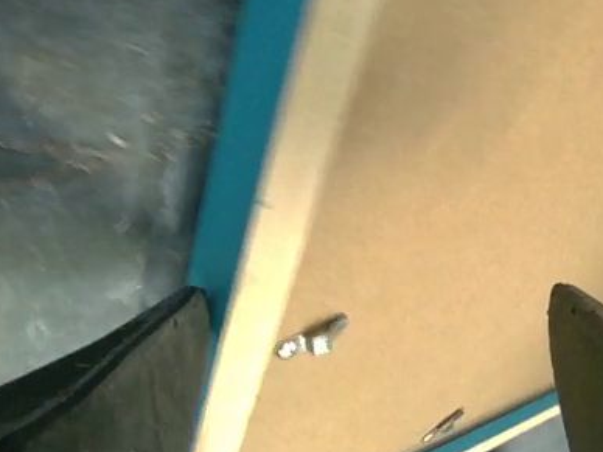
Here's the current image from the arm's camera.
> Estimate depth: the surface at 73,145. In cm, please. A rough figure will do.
About 13 centimeters.
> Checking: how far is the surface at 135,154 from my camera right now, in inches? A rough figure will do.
About 5 inches.
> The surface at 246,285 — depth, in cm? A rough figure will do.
About 15 centimeters.
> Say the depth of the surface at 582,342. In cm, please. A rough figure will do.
About 11 centimeters.
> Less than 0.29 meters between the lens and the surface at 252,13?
Yes.
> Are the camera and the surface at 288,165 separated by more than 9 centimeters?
Yes.
